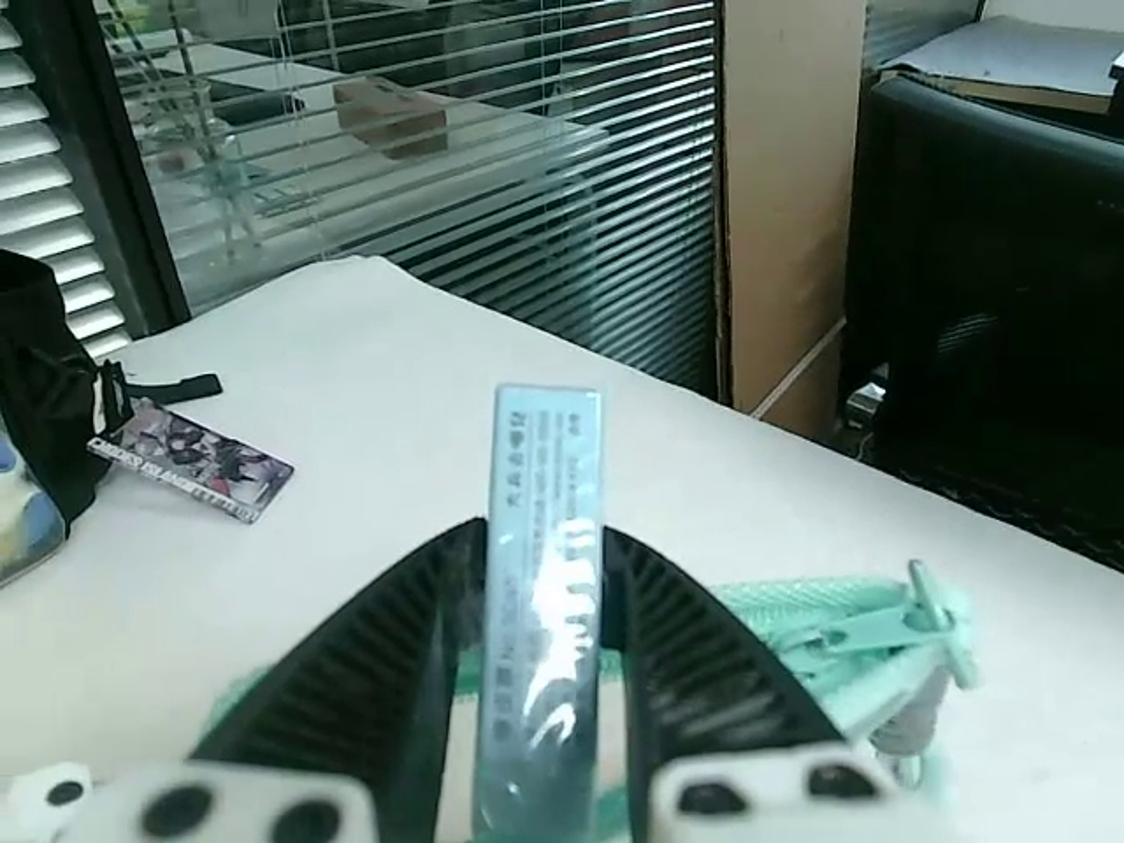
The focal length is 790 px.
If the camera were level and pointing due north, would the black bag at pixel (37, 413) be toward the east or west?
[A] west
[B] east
[A]
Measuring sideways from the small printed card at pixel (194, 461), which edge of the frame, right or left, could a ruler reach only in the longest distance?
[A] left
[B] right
[B]
